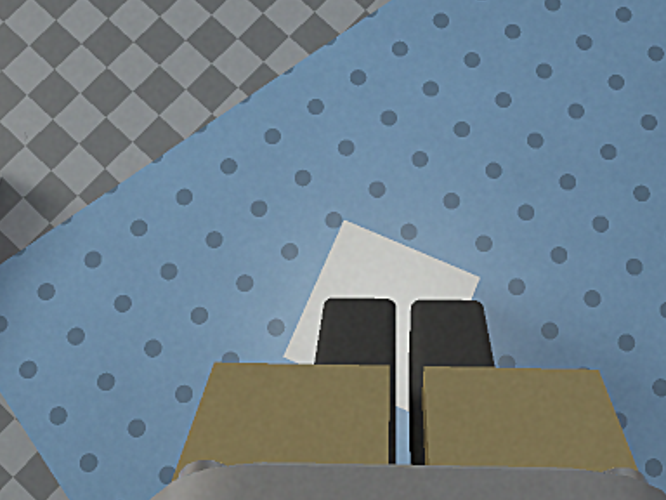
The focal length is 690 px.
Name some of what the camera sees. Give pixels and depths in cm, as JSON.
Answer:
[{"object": "cube", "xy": [377, 276], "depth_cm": 23.0}]

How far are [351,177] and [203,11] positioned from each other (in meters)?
0.098

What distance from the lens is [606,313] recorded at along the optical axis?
10.67 inches

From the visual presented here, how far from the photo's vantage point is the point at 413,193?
28.4 cm

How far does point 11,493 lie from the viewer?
27.9 cm

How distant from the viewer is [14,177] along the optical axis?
0.978 feet

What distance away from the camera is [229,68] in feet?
0.981

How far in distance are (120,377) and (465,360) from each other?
21.8 cm

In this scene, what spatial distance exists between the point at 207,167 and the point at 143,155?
28 millimetres

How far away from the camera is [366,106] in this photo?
0.291 meters

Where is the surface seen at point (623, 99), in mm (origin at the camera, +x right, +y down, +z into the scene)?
(124, -64, 284)

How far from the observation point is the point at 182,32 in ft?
0.994

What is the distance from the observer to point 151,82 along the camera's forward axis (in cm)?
30.0

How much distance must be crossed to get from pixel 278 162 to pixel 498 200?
9.3 cm

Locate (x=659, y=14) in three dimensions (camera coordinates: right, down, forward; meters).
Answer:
(0.142, -0.102, 0.288)
